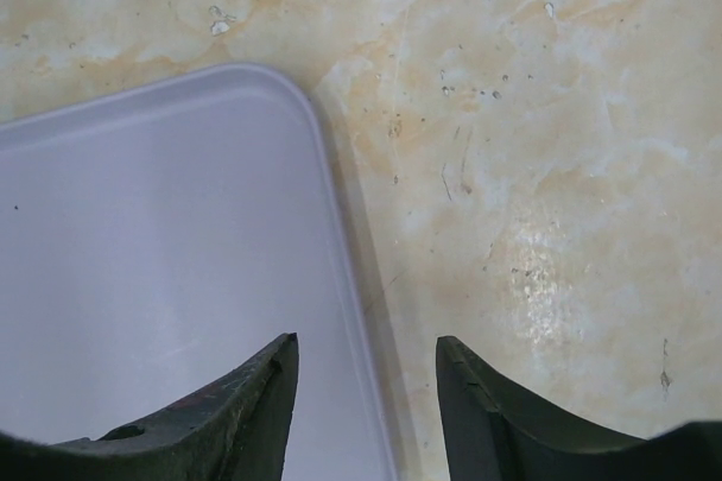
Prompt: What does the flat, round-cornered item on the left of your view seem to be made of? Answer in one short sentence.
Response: It seems to be made of smooth plastic.

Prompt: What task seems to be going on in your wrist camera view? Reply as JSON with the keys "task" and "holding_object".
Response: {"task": "unclear; the open gripper is above a tray's edge and a marbled surface", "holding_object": false}

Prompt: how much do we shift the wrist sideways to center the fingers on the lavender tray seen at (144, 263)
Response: 10.2 centimeters to the left

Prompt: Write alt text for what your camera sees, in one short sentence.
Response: Two dark gripper fingers above the rounded corner of a pale purple-grey tray on a cream marbled surface.

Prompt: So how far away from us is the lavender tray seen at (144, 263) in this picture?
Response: 20.8 centimeters

